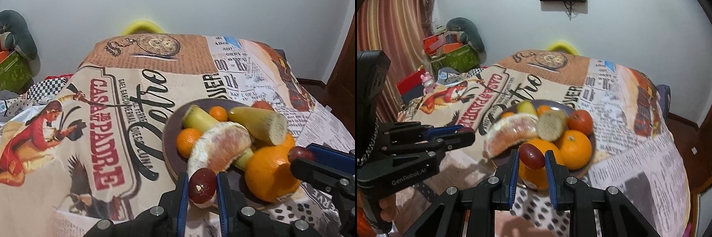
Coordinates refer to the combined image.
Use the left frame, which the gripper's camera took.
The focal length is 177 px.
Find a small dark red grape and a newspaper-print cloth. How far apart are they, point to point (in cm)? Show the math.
Small dark red grape: pixel (202, 185), depth ≈ 11.1 cm
Newspaper-print cloth: pixel (111, 125), depth ≈ 24.8 cm
Offset in the image plane ≈ 14.9 cm
Depth offset = 24.8 − 11.1 = 13.7 cm
Total distance = √(offset in the image plane² + depth offset²) = √(14.9² + 13.7²) = 20.2 cm
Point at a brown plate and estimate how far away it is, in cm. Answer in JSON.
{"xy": [172, 131], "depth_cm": 23.2}
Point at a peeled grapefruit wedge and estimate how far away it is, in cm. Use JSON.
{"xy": [220, 144], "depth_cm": 19.0}
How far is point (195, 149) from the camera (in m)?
0.18
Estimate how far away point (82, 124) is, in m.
0.23
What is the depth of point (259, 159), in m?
0.17
